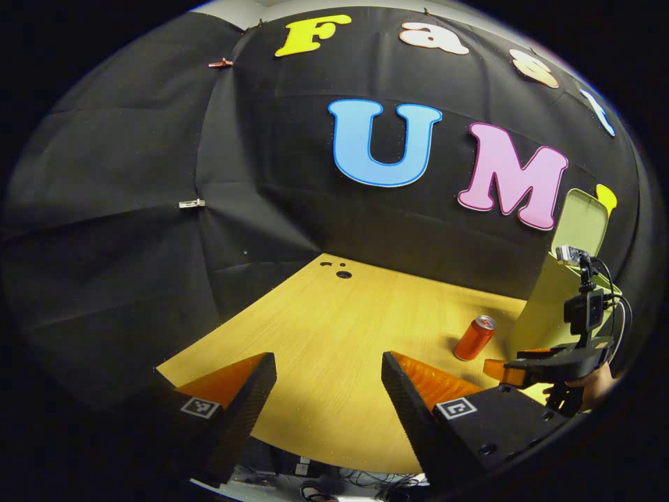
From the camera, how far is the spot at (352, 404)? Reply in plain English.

The spot at (352, 404) lies at roughly 27.9 cm from the camera.

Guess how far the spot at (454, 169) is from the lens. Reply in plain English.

The spot at (454, 169) is at a depth of 54.3 cm.

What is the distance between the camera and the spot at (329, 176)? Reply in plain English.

The camera sees the spot at (329, 176) at a depth of 69.3 cm.

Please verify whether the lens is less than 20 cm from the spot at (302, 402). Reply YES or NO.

NO

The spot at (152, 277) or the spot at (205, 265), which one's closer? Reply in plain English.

Of the spot at (205, 265) and the spot at (152, 277), the lower depth value goes to the spot at (152, 277).

